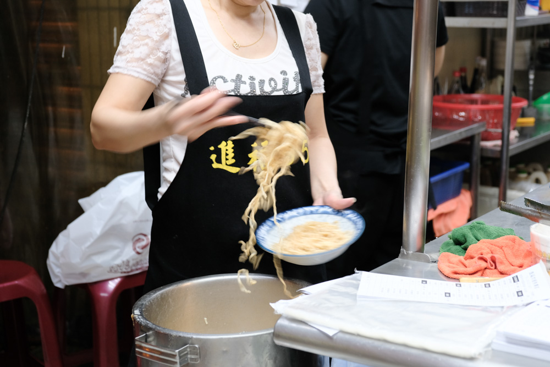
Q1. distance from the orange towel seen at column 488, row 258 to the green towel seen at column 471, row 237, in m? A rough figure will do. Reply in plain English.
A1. The actual distance between the orange towel seen at column 488, row 258 and the green towel seen at column 471, row 237 is close to 0.12 metres.

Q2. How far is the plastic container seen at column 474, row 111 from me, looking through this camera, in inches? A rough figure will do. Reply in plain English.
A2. Measured from the camera, the plastic container seen at column 474, row 111 is 131 inches away.

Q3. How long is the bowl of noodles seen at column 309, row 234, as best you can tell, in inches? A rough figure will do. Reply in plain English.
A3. The longest visible dimension of the bowl of noodles seen at column 309, row 234 is 8 inches.

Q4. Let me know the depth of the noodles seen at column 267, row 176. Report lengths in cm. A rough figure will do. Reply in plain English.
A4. The noodles seen at column 267, row 176 is at a depth of 190 centimetres.

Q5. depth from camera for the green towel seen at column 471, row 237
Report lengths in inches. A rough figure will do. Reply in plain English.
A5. The green towel seen at column 471, row 237 is at a depth of 70 inches.

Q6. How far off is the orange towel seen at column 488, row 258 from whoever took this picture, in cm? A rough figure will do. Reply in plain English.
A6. The orange towel seen at column 488, row 258 lies at roughly 165 centimetres from the camera.

